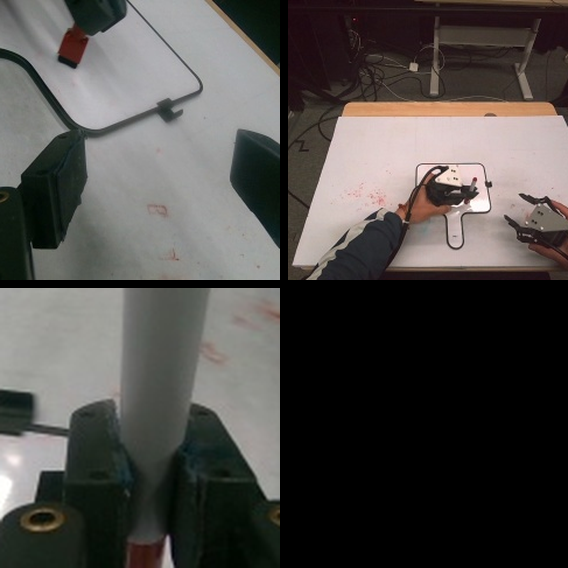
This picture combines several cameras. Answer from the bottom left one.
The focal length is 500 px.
**Question:** Say the depth of the marker at x=167, y=349. Round it.
**Answer:** Roughly 8 cm

**Question:** Say the depth of the point at x=232, y=518. Round it.
**Answer:** Roughly 8 cm

**Question:** Say the depth of the point at x=276, y=409. Round it.
**Answer:** Roughly 19 cm

**Question:** Say the depth of the point at x=160, y=488. Round it.
**Answer:** Roughly 9 cm

**Question:** Say the depth of the point at x=12, y=478. Round it.
**Answer:** Roughly 16 cm

